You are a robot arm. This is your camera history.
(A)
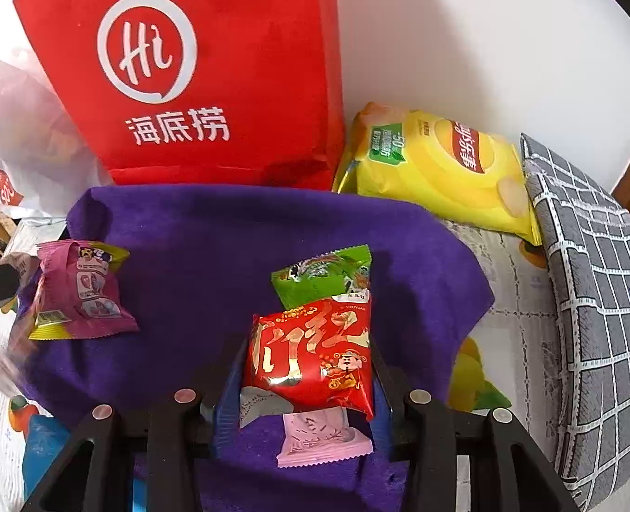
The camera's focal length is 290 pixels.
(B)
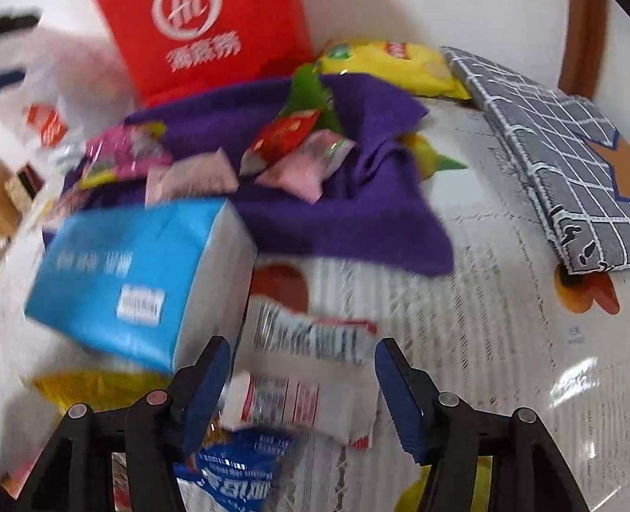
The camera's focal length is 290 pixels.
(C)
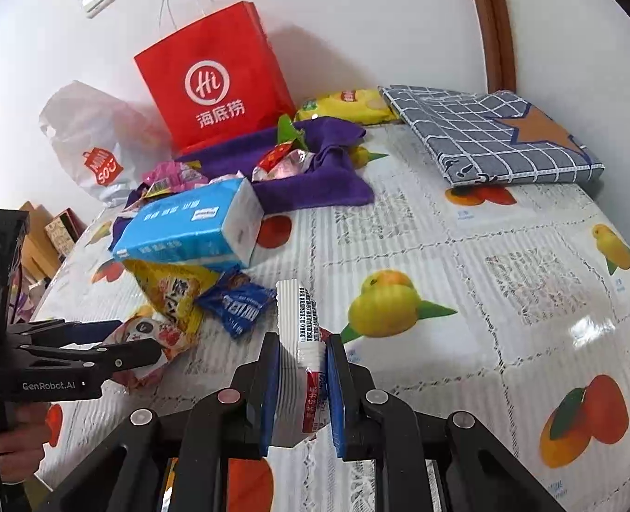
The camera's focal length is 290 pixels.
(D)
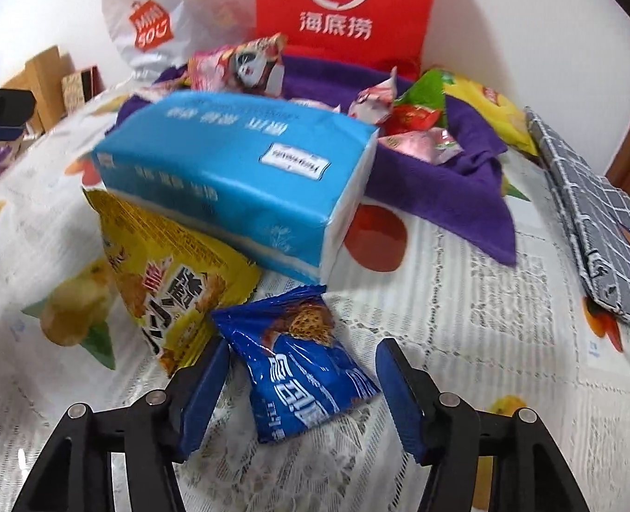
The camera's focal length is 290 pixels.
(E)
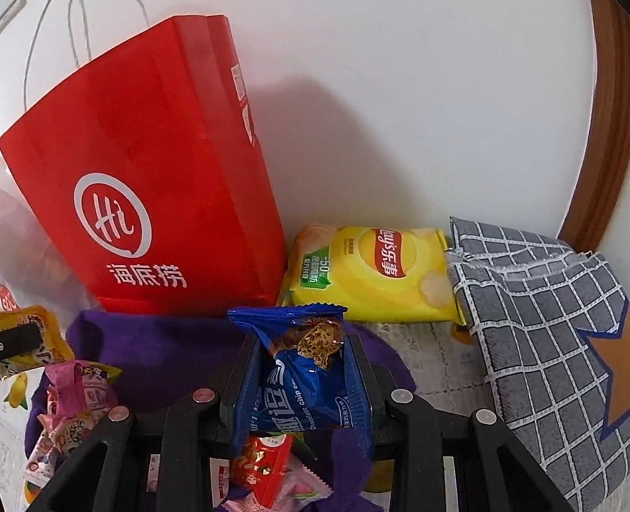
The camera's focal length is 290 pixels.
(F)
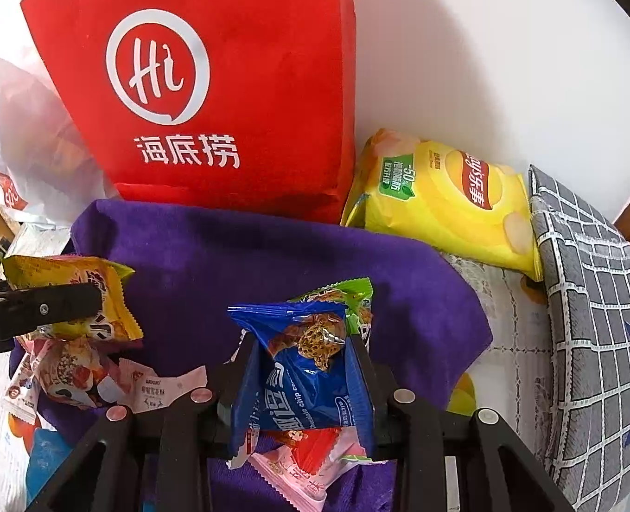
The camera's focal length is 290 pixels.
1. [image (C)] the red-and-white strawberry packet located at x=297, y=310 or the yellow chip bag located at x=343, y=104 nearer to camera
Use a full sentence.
When the red-and-white strawberry packet located at x=297, y=310 and the yellow chip bag located at x=343, y=104 are compared by distance to the camera, the closer is the red-and-white strawberry packet.
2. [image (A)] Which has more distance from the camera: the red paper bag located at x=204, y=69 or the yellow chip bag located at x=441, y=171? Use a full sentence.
Of the pair the yellow chip bag located at x=441, y=171 and the red paper bag located at x=204, y=69, the one farther out is the yellow chip bag.
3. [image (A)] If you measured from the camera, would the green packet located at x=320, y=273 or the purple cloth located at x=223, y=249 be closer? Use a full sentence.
The nearer to the camera, of the green packet located at x=320, y=273 and the purple cloth located at x=223, y=249, is the green packet.
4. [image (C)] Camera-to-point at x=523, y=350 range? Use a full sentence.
The estimated depth of the point at x=523, y=350 from the camera is 140 millimeters.
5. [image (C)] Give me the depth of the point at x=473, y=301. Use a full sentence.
Measured from the camera, the point at x=473, y=301 is 180 millimeters away.
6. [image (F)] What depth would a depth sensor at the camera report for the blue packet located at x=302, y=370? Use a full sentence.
The blue packet located at x=302, y=370 sits 108 millimeters from the camera.
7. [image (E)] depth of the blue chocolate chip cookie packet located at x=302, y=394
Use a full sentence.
The camera's distance to the blue chocolate chip cookie packet located at x=302, y=394 comes out to 104 millimeters.
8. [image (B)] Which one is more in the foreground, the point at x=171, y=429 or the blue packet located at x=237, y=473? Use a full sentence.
Between the point at x=171, y=429 and the blue packet located at x=237, y=473, the one that comes first in depth is the point at x=171, y=429.
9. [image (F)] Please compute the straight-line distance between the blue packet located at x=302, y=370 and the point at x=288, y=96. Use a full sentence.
The vector from the blue packet located at x=302, y=370 to the point at x=288, y=96 has a length of 129 millimeters.
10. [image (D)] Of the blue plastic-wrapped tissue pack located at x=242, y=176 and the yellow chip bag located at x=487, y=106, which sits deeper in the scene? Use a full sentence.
Of the blue plastic-wrapped tissue pack located at x=242, y=176 and the yellow chip bag located at x=487, y=106, the more distant from the viewpoint is the yellow chip bag.
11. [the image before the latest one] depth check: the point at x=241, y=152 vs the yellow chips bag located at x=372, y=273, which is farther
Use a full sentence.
Ranking the point at x=241, y=152 and the yellow chips bag located at x=372, y=273 by depth, the farther comes out as the yellow chips bag located at x=372, y=273.
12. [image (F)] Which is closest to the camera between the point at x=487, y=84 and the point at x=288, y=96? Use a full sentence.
Comparing how far the point at x=487, y=84 and the point at x=288, y=96 are from the camera, the nearer is the point at x=288, y=96.
